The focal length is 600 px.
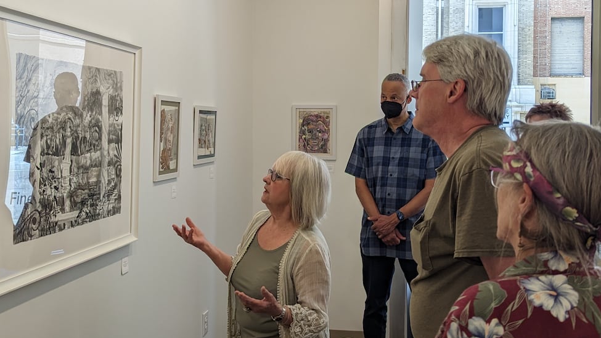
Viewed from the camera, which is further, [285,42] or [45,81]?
[285,42]

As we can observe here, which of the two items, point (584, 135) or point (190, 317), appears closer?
point (584, 135)

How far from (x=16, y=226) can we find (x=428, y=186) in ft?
7.82

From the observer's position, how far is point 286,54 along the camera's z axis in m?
4.72

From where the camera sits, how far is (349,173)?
12.7 feet

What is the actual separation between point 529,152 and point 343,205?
3665 millimetres

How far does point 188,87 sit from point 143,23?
66 cm

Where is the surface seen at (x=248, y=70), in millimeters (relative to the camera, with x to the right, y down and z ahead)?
(-408, -768, 4636)

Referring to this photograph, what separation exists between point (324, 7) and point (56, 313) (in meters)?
3.21

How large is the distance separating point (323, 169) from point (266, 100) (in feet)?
8.29

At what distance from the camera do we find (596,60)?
4.44 meters

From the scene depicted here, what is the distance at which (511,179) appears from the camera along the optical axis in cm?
107

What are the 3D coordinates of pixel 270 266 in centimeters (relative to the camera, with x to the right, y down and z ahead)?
(-11, 35, 220)

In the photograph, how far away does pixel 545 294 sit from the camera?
0.97 meters

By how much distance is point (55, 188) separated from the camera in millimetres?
2086

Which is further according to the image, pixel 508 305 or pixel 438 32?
pixel 438 32

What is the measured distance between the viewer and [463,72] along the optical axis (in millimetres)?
1519

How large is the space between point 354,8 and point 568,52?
164cm

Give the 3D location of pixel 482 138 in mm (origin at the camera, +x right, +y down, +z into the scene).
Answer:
(439, -75, 1453)

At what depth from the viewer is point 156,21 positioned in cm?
290

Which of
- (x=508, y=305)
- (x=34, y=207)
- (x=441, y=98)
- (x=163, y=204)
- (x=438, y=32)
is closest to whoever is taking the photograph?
(x=508, y=305)

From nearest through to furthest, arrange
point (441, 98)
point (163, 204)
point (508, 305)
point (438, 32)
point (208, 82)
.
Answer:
point (508, 305)
point (441, 98)
point (163, 204)
point (208, 82)
point (438, 32)

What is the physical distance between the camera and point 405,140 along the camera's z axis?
3.70 meters
